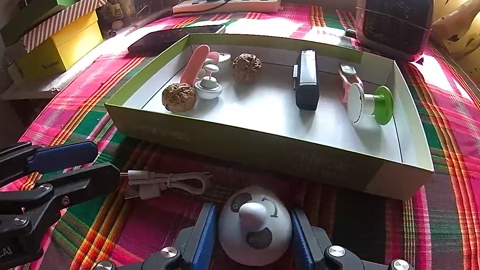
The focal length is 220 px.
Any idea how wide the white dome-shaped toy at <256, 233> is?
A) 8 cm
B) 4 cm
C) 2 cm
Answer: B)
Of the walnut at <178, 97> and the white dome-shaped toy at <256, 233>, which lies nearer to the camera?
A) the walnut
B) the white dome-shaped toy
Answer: B)
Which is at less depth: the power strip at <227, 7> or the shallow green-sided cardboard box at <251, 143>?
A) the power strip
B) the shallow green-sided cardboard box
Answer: B)
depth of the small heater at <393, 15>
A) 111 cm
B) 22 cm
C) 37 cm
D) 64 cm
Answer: B)
